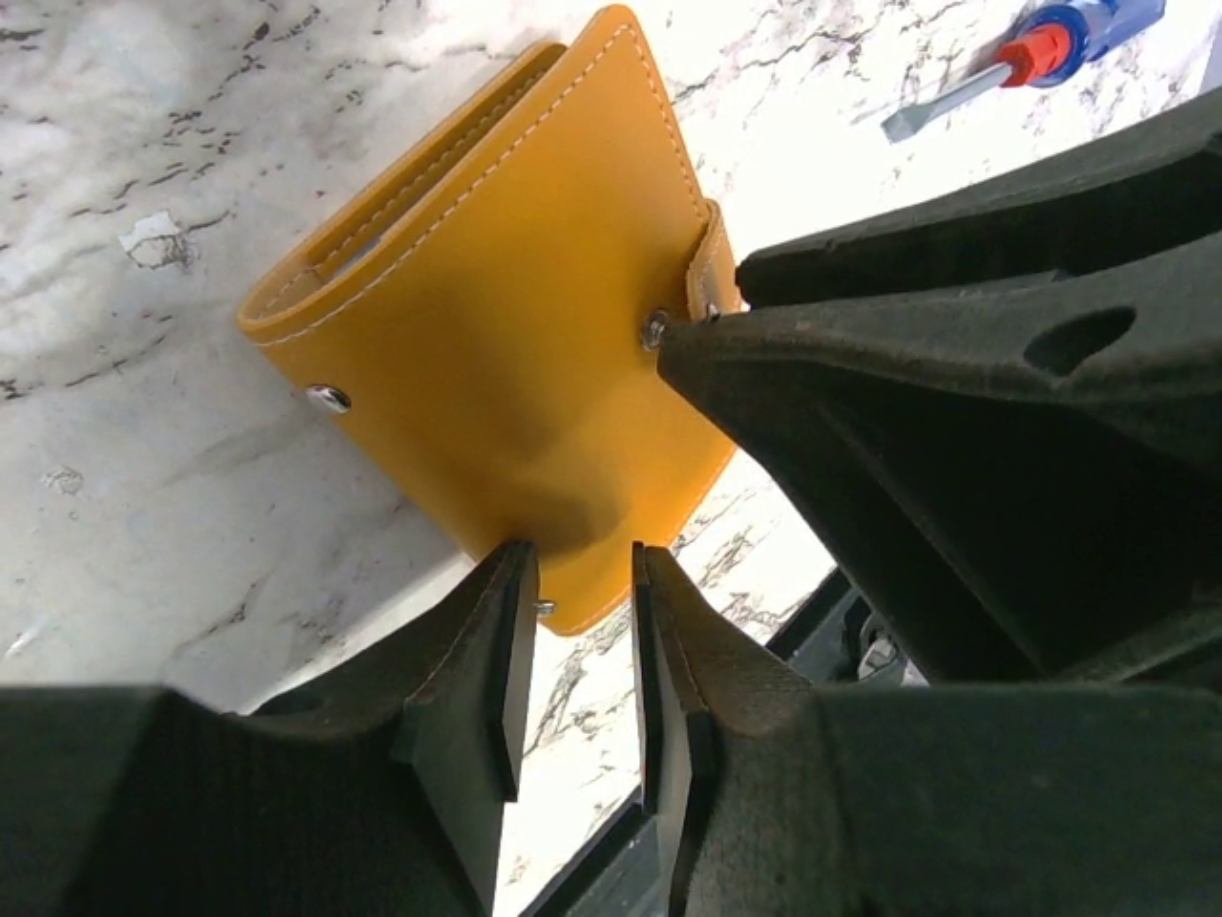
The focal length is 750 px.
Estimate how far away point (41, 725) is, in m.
0.03
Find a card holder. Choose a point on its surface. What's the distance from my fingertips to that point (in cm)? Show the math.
Where the fingertips would meet: pixel (583, 563), depth ≈ 14.9 cm
Card holder: pixel (468, 306), depth ≈ 11.4 cm
Forward = object depth - fingertip depth = 11.4 - 14.9 = -3.5 cm
Right of the fingertips ≈ -1.6 cm
Down from the fingertips ≈ -4.3 cm
Total distance = √(forward² + right² + down²) = √((-3.5)² + (-1.6)² + (-4.3)²) = 5.8 cm
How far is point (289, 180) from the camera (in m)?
0.11
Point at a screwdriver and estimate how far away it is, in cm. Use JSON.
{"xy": [1062, 37], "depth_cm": 23.2}
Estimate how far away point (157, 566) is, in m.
0.11
